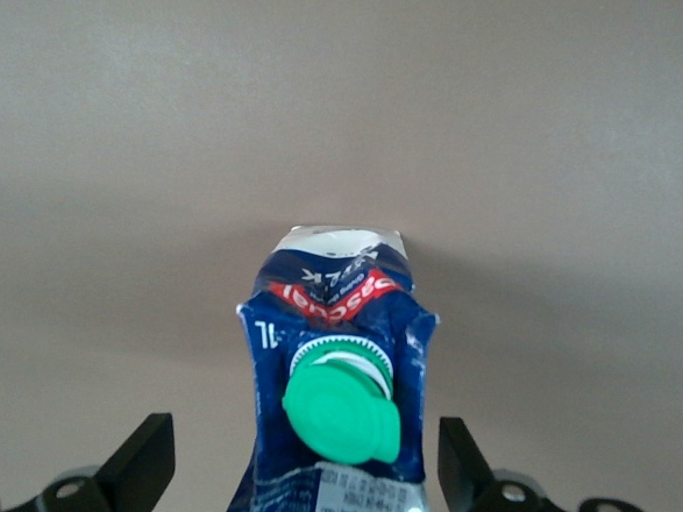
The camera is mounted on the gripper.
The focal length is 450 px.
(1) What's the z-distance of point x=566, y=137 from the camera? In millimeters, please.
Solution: 296 millimeters
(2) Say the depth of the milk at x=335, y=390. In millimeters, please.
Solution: 126 millimeters
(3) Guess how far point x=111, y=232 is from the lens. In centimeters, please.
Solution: 32.1 centimeters
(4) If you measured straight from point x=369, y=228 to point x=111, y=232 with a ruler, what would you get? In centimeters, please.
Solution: 18.5 centimeters
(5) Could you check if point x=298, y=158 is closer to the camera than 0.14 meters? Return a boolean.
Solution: false
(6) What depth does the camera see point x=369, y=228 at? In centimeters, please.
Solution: 31.2 centimeters
